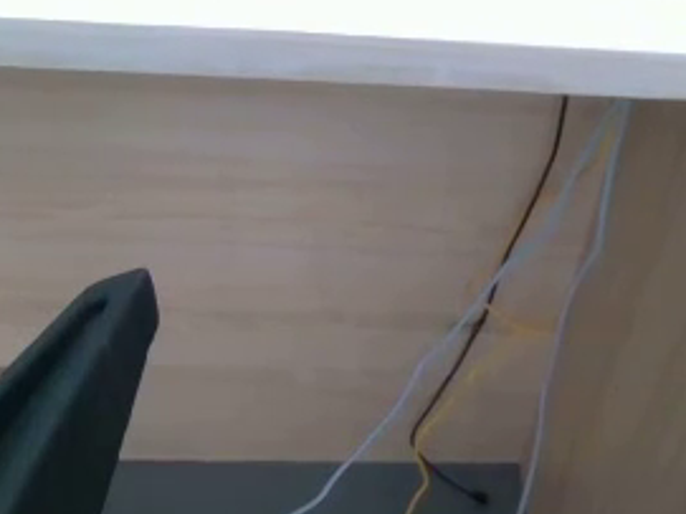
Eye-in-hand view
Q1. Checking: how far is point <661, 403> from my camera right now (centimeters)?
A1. roughly 70.3 cm

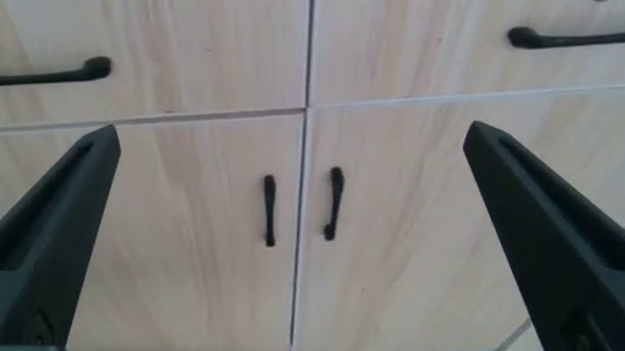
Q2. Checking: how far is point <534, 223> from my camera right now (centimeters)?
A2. roughly 9.7 cm

